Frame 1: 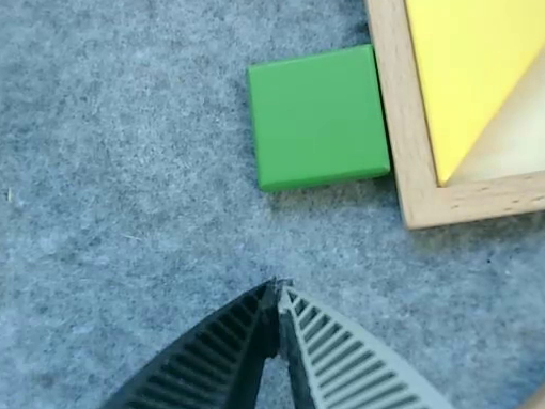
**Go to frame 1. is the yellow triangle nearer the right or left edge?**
Right

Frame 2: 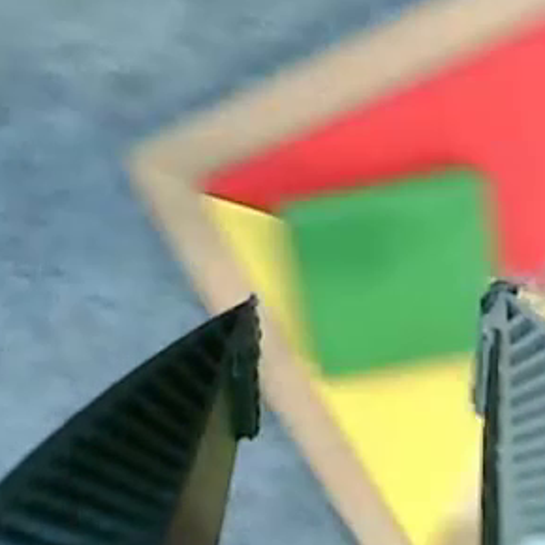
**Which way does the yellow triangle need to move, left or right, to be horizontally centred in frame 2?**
Left

